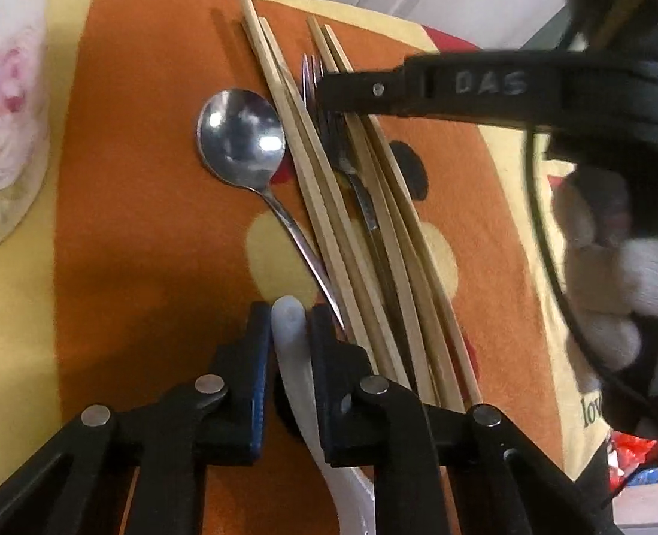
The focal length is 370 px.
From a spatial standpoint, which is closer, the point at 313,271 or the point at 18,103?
the point at 18,103

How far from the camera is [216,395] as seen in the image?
0.076 metres

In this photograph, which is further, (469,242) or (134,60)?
(469,242)

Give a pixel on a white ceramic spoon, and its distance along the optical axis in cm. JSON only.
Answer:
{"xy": [356, 525], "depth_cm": 10.9}

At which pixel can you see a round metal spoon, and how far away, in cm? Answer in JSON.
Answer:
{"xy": [240, 145], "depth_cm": 13.4}

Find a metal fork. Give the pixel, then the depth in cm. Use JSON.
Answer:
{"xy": [344, 160], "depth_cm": 16.9}

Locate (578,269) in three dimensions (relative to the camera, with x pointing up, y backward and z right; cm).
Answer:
(-0.3, -10.9, 8.8)

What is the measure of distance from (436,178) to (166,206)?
0.482 ft

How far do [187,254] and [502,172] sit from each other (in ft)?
0.728

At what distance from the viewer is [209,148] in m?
0.132

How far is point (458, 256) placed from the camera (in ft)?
0.629

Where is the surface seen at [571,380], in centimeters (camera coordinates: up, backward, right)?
(-8.5, -21.6, 17.6)

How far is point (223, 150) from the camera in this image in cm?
13.3

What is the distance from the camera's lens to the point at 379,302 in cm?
15.3

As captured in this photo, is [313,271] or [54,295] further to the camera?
[313,271]

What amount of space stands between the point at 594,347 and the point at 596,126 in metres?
0.082

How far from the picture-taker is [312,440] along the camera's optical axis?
12.0cm

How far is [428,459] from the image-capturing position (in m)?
0.062

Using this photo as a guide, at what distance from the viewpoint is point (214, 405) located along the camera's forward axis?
75 millimetres

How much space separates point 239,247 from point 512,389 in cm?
16.7
